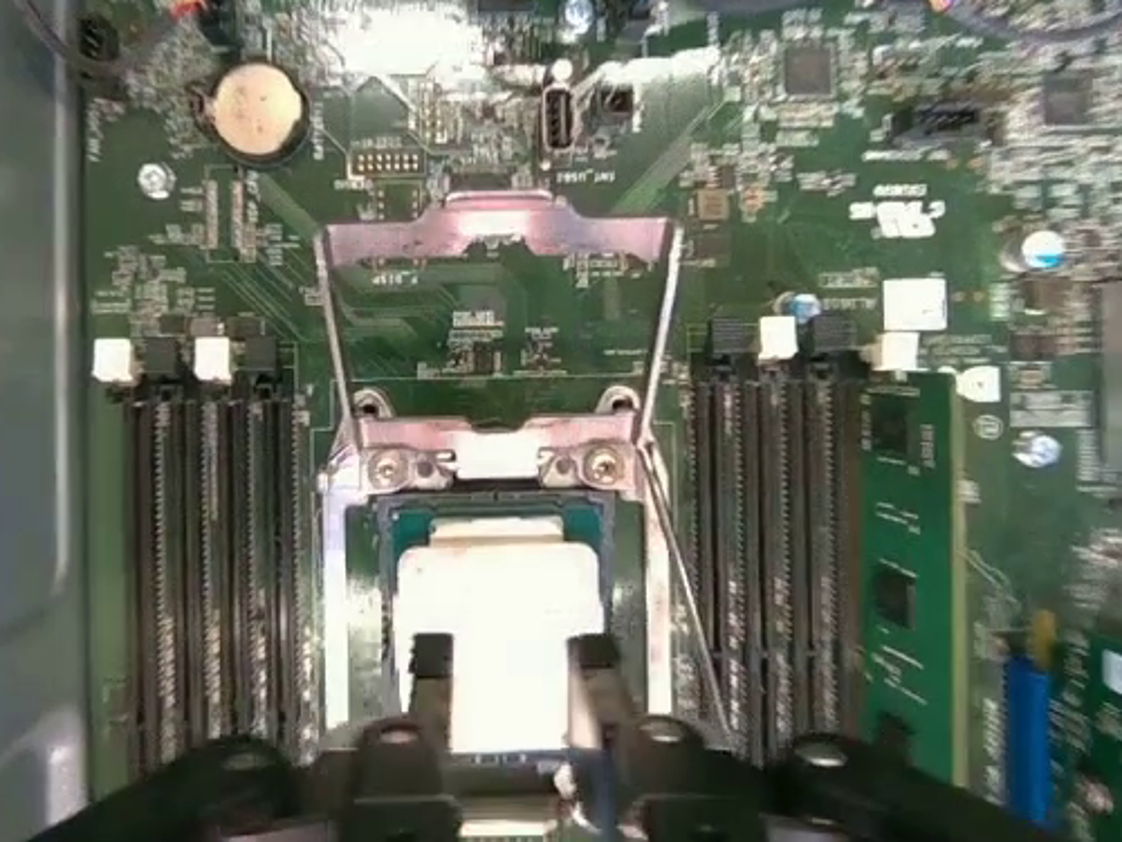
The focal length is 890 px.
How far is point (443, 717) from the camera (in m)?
0.123
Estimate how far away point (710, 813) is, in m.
0.089
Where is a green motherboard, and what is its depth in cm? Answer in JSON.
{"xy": [797, 250], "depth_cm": 19.8}
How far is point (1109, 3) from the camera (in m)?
0.199
